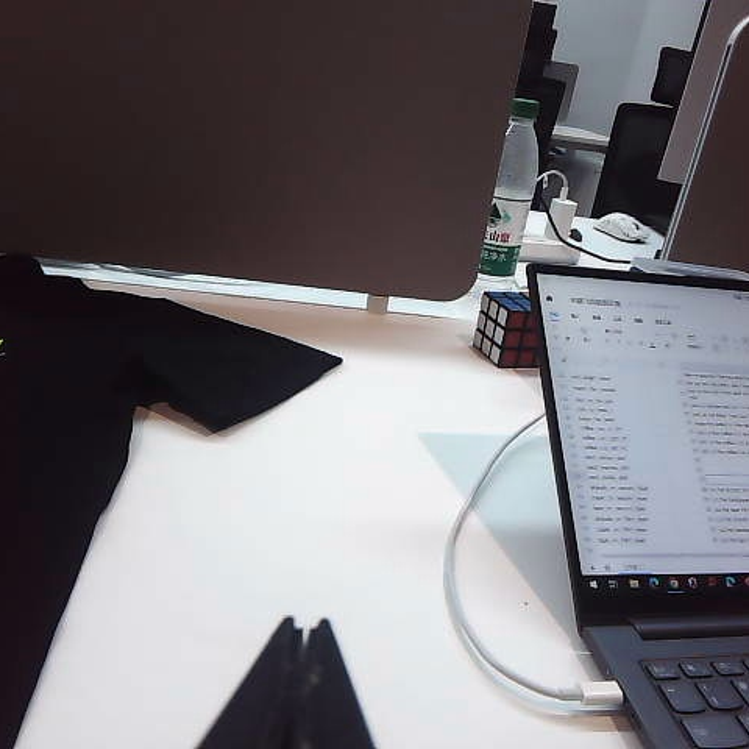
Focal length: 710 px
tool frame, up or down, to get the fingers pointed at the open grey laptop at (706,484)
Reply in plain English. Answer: In the gripper frame, the vertical direction toward the open grey laptop at (706,484) is down.
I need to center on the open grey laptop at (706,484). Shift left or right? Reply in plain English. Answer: From the hand's current position, the open grey laptop at (706,484) is to the right.
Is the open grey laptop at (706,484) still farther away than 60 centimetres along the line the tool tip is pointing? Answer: nope
